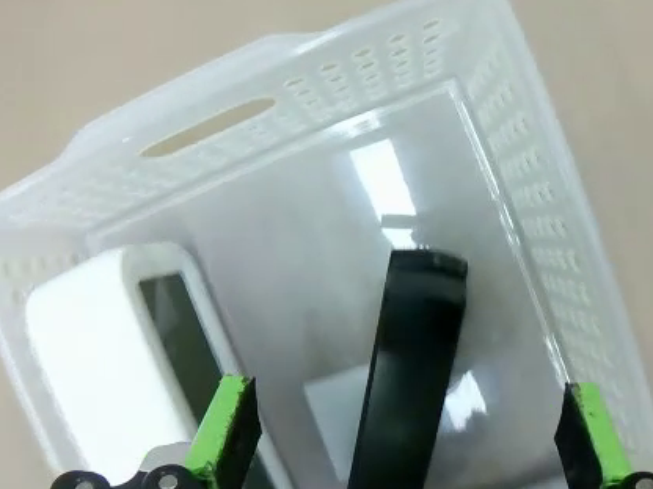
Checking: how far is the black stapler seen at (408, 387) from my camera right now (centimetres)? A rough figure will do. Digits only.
21

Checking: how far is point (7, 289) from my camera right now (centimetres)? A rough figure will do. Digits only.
20

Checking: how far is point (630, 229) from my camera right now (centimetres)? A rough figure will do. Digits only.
21

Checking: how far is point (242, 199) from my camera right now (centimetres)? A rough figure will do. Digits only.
25

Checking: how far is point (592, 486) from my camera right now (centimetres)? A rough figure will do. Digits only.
10

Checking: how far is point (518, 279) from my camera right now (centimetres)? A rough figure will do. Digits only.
22

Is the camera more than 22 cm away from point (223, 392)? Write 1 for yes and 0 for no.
0

